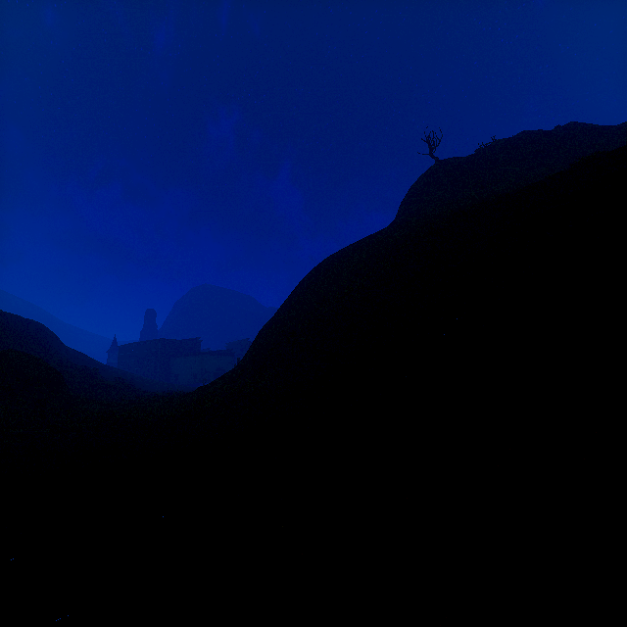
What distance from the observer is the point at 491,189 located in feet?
73.5

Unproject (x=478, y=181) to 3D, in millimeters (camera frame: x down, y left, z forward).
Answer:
(-10462, -13106, 24891)

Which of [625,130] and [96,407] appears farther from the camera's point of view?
[625,130]

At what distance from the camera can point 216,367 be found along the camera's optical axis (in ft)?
234

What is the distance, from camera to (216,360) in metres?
71.8

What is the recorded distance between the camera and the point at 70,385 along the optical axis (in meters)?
24.7

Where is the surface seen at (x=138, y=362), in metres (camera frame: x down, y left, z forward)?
(11.86, 41.91, 75.12)

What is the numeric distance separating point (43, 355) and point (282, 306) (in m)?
27.9

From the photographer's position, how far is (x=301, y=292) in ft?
73.7

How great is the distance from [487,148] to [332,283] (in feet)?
71.7

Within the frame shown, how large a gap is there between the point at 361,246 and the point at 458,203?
7524mm

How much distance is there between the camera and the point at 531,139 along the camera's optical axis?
1071 inches

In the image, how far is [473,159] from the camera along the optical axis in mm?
27938

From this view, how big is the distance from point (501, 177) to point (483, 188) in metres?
1.87

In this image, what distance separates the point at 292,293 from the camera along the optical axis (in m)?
23.9

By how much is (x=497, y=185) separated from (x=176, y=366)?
229 feet

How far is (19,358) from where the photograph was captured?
57.9ft

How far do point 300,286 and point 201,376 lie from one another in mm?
51886

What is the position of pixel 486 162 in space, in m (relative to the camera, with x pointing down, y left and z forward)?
(-12.96, -14.81, 26.84)
